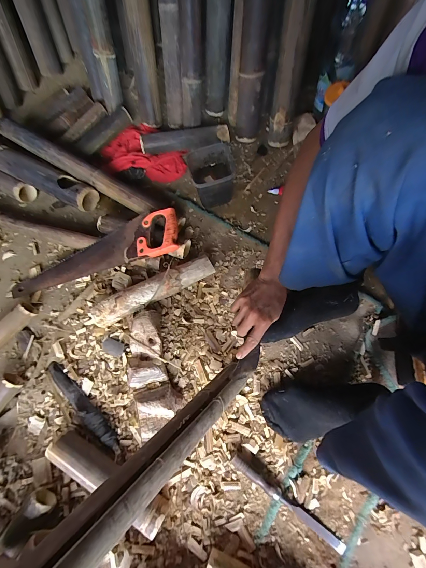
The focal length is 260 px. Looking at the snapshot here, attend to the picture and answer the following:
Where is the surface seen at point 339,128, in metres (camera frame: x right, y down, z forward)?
(0.114, -0.140, 0.232)

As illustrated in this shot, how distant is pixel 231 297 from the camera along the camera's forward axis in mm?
655

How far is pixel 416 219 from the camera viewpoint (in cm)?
22.3

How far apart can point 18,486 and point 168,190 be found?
2.624 feet

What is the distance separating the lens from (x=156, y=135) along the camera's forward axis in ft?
2.491

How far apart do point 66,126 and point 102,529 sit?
3.459 feet

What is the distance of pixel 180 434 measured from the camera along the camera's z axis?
1.250 feet

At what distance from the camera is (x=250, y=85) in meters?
0.678

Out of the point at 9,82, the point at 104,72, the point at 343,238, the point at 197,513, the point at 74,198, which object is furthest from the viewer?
the point at 9,82

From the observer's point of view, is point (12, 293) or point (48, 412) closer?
point (48, 412)

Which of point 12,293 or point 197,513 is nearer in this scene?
point 197,513

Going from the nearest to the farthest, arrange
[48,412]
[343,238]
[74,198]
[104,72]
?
[343,238] < [48,412] < [74,198] < [104,72]

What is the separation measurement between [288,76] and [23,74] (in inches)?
37.97

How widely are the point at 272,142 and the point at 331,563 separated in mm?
970

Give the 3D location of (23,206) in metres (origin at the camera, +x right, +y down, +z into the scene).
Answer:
(-0.605, -0.246, 0.819)

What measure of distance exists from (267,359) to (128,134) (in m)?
0.808

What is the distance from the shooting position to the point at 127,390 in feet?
1.953

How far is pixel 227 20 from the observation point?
0.670m

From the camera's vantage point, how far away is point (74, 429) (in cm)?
56.4

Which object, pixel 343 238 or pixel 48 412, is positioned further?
pixel 48 412

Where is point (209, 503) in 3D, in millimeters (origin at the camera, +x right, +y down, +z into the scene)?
(-8, 436, 510)

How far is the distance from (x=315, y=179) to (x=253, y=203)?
1.616 feet

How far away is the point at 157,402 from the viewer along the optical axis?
533 mm
